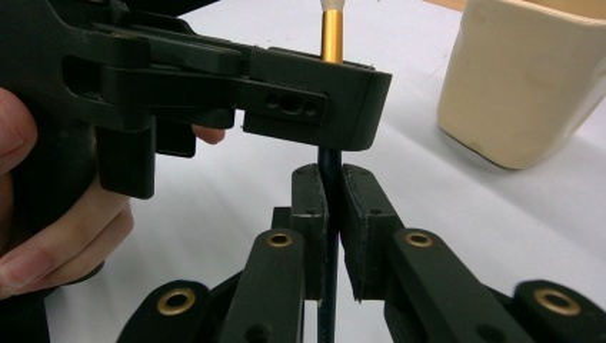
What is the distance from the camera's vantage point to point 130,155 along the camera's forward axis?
0.113m

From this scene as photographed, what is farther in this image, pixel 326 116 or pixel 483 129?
pixel 483 129

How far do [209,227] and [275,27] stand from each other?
30.7 cm

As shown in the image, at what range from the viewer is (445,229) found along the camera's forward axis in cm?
20.0

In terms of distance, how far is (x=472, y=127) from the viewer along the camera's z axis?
0.221 metres

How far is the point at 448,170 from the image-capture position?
9.07 inches

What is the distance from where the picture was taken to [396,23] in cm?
38.8

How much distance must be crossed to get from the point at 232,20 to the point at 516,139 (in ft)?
1.302

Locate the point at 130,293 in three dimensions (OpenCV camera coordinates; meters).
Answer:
(-0.107, 0.077, 0.193)

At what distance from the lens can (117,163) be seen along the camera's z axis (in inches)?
4.53

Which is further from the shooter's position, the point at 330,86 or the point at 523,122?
the point at 523,122

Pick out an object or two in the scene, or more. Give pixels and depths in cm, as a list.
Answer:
- cup [528,79]: 17.2 cm

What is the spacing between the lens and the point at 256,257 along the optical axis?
65 mm

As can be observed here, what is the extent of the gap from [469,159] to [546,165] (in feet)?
0.171

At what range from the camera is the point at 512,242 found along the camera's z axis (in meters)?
0.190

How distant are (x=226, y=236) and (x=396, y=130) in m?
0.162

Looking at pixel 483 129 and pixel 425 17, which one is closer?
pixel 483 129

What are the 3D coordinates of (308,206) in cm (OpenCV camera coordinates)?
(0.1, 0.9, 7.9)
